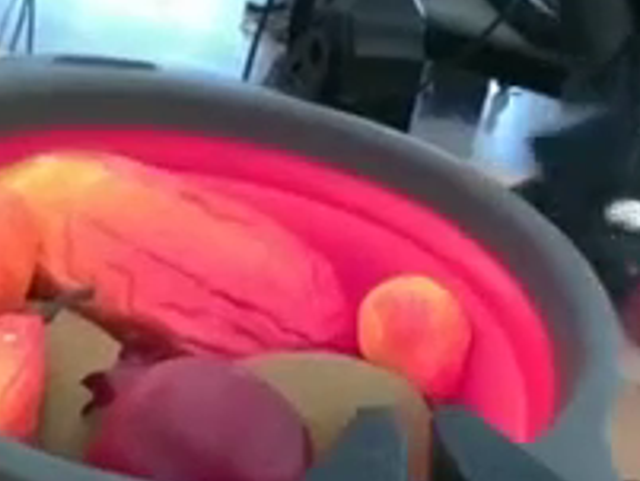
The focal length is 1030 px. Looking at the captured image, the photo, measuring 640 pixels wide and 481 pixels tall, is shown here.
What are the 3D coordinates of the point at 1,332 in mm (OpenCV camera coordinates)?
(-68, 20, 220)

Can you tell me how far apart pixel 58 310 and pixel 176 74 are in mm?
107

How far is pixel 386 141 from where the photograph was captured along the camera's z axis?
33.0 centimetres

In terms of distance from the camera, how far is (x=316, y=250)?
1.074ft

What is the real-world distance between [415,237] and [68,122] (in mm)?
112

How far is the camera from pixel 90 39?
3191mm

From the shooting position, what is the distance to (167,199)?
0.279 meters

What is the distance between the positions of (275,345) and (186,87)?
0.319 ft

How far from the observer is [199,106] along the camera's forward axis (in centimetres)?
33.2

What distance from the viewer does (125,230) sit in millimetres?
269

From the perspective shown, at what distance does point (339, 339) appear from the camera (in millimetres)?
292

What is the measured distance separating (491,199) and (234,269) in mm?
82

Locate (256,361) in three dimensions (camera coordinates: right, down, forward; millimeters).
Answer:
(-16, 30, 258)

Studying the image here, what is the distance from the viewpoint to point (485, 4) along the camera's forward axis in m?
1.196

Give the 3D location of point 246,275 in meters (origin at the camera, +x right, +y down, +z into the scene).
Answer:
(-0.020, 0.010, 0.284)

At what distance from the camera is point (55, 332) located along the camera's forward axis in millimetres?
238

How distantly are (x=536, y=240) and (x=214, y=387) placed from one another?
4.69 inches
